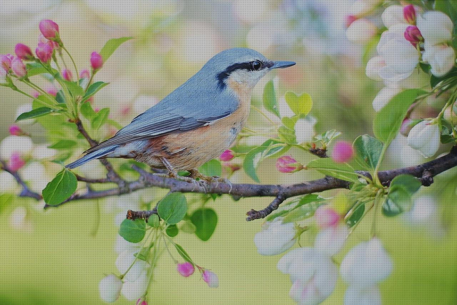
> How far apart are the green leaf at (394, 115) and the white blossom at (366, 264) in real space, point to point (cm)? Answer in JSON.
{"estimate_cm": 7}
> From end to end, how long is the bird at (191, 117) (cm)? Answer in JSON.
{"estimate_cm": 15}
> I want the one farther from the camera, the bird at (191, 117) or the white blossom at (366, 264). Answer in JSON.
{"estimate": "bird"}
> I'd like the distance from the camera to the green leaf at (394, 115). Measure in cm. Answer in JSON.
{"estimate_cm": 33}
